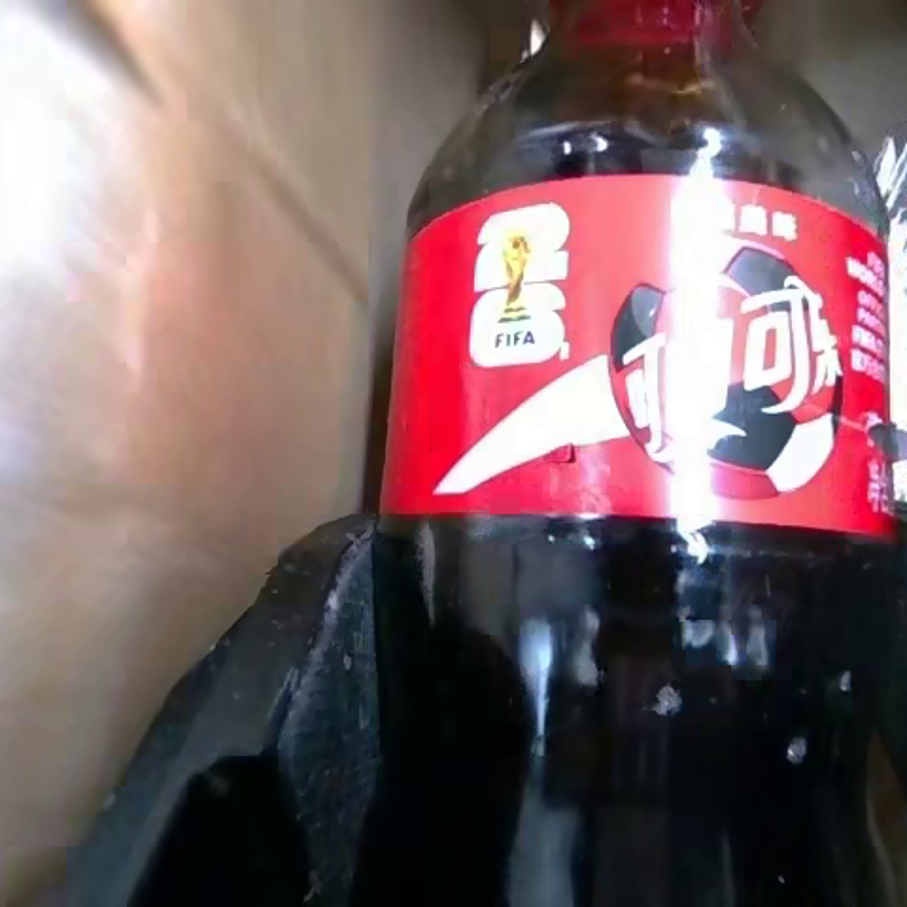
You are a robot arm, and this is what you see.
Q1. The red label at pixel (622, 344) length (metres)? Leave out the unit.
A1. 0.054

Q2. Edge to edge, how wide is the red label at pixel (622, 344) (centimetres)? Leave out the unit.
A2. 3.2

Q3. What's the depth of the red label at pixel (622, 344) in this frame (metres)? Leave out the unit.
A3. 0.068

